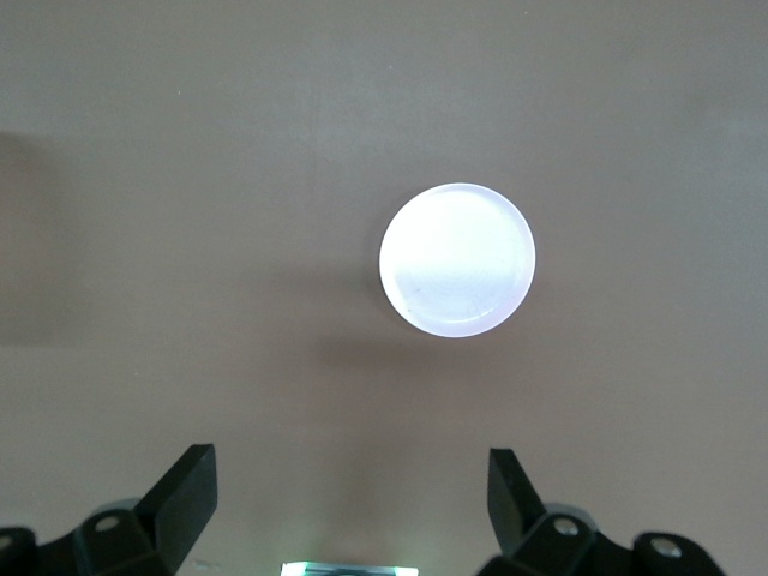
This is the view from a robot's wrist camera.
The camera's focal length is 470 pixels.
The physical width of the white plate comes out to 0.185 m.
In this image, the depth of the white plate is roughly 0.566 m.
